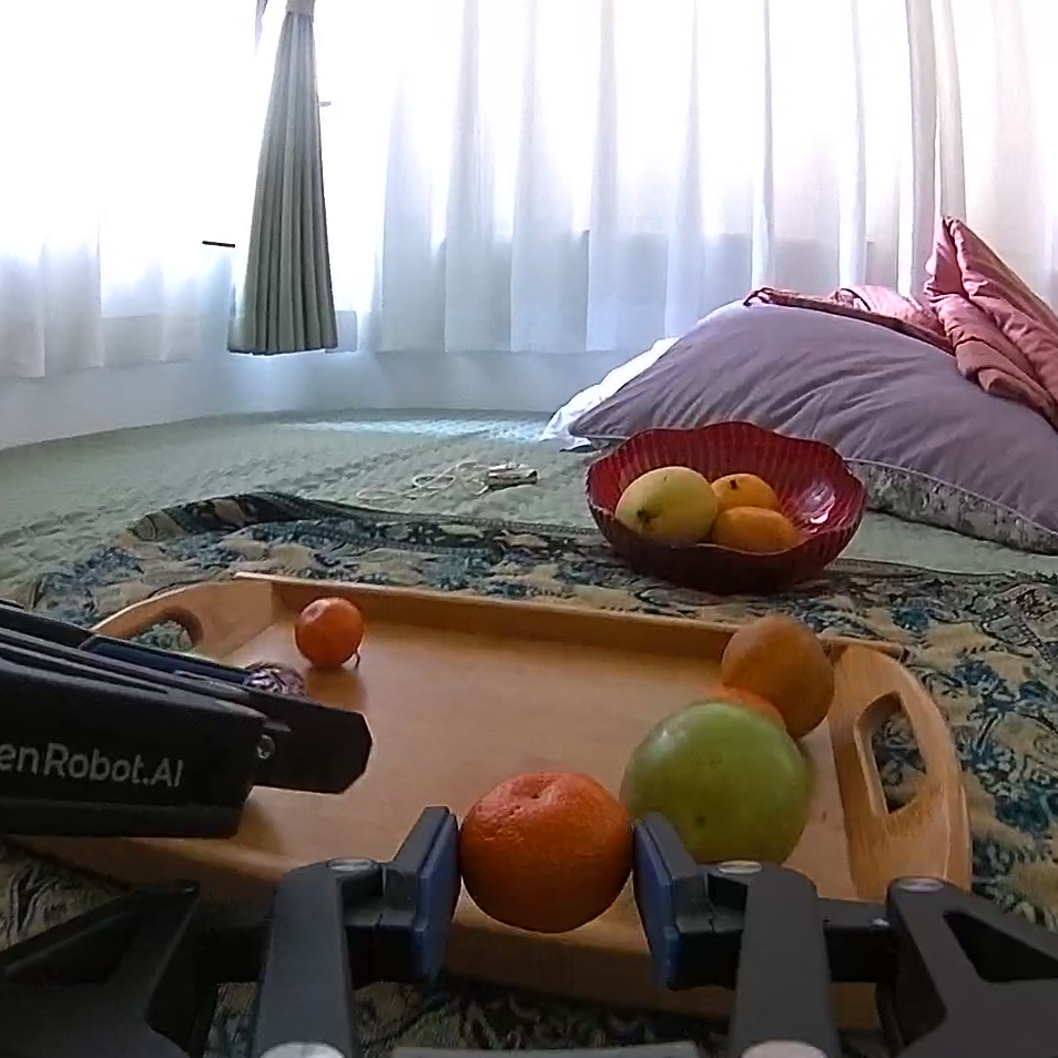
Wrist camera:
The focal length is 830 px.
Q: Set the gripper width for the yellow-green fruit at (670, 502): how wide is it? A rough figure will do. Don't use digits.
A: Sixty-seven millimetres
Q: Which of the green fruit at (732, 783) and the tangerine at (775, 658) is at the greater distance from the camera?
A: The tangerine
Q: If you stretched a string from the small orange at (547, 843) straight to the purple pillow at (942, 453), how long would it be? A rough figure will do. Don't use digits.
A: Eight hundred seventy-two millimetres
